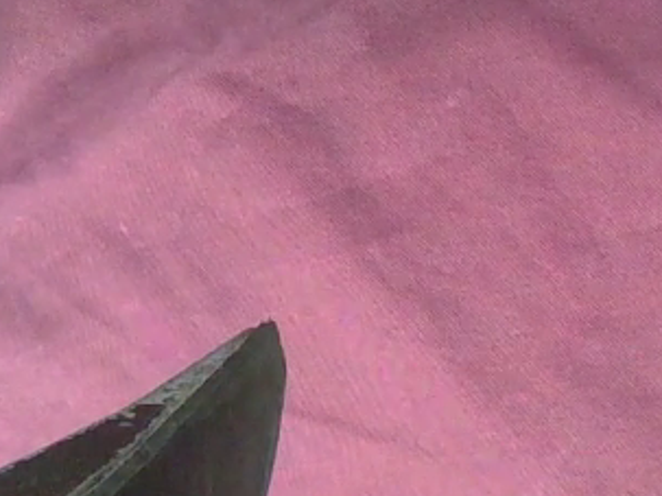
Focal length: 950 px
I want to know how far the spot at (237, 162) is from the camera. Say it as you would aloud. two hundred seven millimetres
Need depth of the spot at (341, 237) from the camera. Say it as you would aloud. two hundred six millimetres
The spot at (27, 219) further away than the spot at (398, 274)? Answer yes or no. yes
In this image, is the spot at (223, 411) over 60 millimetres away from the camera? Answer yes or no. yes
